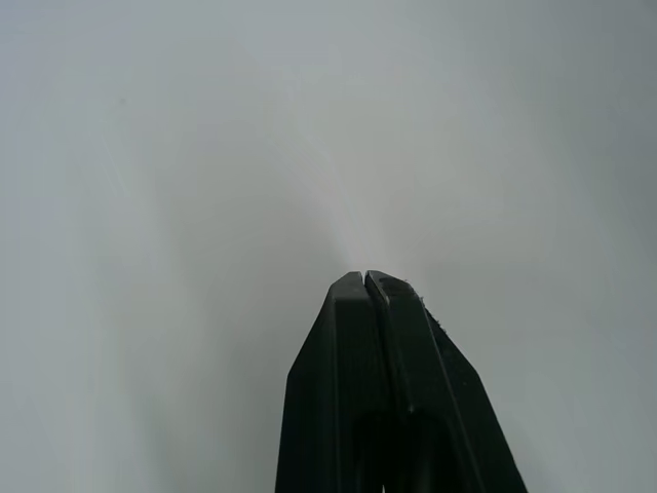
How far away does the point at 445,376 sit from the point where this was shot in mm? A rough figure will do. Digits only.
62
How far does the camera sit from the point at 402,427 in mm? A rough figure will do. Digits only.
59
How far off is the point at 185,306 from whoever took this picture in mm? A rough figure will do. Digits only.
149
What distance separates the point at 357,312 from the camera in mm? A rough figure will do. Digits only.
73
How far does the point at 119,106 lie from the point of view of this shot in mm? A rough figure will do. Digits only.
192
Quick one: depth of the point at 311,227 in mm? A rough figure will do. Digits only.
149
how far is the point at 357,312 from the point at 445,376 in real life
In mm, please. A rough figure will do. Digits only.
19
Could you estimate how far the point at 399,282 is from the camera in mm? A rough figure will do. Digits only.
80
